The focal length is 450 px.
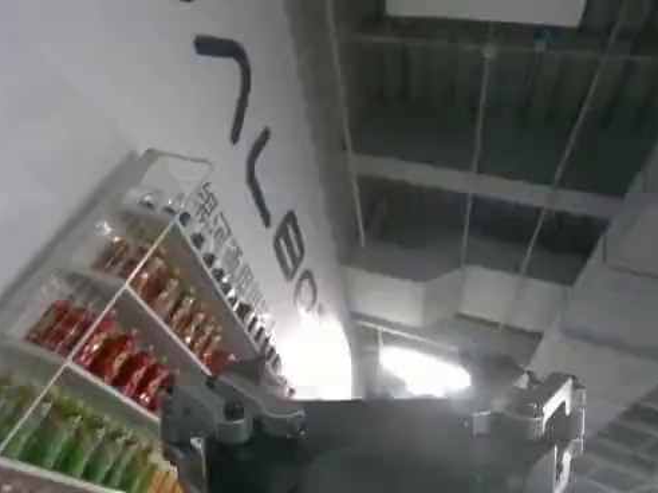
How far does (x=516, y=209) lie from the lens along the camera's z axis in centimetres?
457.3

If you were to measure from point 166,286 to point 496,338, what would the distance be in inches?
195.71

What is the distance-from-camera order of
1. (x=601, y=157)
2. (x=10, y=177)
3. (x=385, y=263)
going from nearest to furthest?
(x=10, y=177) < (x=601, y=157) < (x=385, y=263)

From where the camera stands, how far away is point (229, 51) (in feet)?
8.029

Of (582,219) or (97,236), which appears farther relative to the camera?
(582,219)

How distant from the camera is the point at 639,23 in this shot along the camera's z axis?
9.904 ft

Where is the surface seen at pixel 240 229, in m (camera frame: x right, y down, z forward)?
(-0.590, -0.111, 3.006)

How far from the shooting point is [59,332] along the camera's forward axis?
1565mm

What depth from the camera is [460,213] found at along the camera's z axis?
5019 millimetres

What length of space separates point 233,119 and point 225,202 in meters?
0.499

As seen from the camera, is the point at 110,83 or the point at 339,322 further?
the point at 339,322

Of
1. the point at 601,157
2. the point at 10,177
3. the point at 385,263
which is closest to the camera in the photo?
the point at 10,177

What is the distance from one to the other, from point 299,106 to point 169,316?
1.967 meters

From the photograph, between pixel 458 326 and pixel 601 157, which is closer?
pixel 601 157

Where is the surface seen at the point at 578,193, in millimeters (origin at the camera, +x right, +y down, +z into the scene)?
(2082, -441, 3618)

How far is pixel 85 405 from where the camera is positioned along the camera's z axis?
1798 millimetres

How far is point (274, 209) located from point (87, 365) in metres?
1.927

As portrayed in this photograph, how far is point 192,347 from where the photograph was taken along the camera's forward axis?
2169mm

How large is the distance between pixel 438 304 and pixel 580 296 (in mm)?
1754

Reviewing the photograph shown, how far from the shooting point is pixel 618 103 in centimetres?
358.9

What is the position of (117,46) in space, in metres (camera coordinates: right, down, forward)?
(-0.842, -0.796, 1.801)

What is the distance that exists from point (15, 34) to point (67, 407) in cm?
125.3

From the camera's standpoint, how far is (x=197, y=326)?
2.187m
